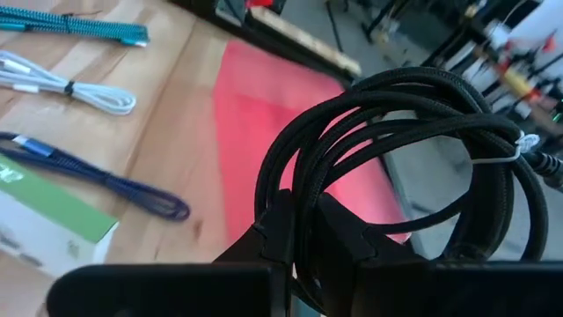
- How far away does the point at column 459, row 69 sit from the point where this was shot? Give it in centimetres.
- About 350.6 centimetres
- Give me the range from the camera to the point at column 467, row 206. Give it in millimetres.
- About 102 millimetres
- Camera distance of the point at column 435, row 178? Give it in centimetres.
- About 256.2 centimetres
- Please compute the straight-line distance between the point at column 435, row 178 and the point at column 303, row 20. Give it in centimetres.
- About 210.3 centimetres
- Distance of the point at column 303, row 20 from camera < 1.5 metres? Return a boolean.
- False
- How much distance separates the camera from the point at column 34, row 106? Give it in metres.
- About 0.247 metres
